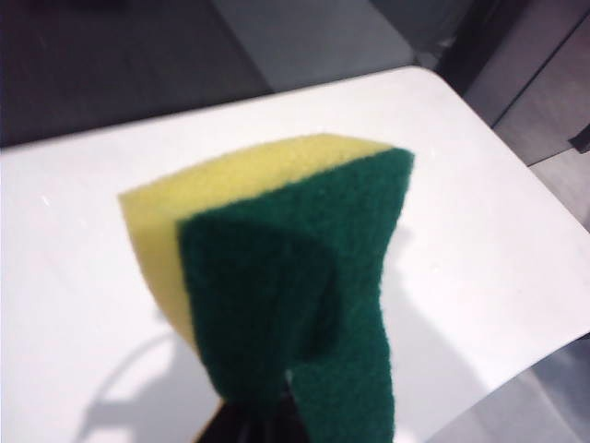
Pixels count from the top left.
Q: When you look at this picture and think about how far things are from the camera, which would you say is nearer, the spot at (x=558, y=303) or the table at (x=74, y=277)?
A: table at (x=74, y=277)
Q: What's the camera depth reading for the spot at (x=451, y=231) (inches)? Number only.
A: 20.3
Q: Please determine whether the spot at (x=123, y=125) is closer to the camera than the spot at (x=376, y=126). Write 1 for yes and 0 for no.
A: 1
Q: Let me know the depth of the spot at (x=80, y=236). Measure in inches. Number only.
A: 15.6
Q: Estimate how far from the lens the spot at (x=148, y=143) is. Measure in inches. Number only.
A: 18.7
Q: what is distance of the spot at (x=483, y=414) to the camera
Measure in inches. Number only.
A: 45.8
